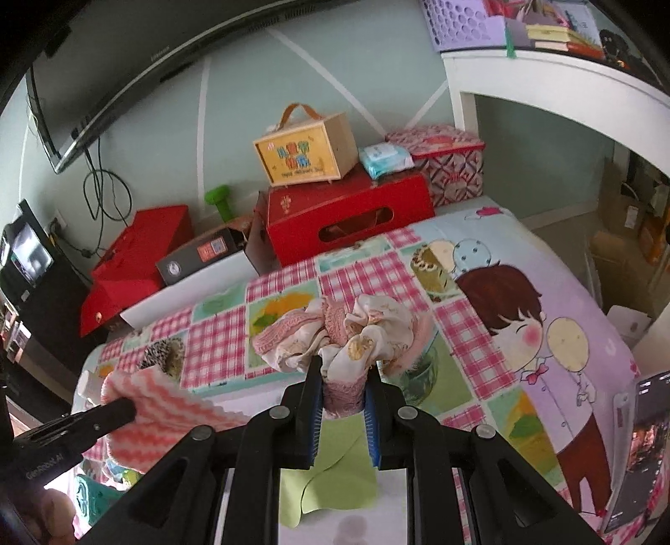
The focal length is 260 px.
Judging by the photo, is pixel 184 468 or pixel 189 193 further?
pixel 189 193

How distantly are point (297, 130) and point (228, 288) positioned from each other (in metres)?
0.345

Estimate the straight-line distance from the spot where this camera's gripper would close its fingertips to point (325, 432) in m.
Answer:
0.136

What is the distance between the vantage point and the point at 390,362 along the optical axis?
4.50 inches

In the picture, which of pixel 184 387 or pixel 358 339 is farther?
pixel 184 387

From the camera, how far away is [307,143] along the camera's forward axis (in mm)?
455

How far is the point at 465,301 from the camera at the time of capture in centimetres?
28.1

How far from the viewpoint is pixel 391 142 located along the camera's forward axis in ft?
1.751

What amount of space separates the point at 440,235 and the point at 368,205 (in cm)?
16.1

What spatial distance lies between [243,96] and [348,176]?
1.160 ft

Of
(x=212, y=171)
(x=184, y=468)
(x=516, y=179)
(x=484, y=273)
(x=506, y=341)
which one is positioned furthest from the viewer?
(x=516, y=179)

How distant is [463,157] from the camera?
0.472 metres

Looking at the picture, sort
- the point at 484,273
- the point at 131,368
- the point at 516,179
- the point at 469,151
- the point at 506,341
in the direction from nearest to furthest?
the point at 506,341 < the point at 484,273 < the point at 131,368 < the point at 469,151 < the point at 516,179

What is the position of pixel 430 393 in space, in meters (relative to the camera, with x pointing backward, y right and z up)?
(-0.227, 0.088, -0.095)

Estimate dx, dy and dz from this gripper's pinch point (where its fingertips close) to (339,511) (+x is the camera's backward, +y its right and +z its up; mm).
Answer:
(-39, -1, -154)

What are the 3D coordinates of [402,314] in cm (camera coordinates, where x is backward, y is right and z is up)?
(-12.8, 3.2, -1.0)

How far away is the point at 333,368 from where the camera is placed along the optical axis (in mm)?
101

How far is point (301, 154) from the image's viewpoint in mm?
484

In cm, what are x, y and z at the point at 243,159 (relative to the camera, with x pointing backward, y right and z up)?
(-58.6, -25.5, 36.2)

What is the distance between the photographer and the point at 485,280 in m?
0.286

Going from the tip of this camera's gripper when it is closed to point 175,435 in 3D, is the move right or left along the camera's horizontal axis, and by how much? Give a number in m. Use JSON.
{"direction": "left", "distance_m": 0.117}

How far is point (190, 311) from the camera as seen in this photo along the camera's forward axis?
42.0 centimetres

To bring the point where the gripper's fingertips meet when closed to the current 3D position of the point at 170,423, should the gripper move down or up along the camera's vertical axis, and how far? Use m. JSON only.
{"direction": "down", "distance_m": 0.055}

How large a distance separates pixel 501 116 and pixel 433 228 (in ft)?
2.098

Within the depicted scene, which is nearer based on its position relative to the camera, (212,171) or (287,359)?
(287,359)

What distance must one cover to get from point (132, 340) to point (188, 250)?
0.248 meters

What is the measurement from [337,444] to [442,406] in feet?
0.345
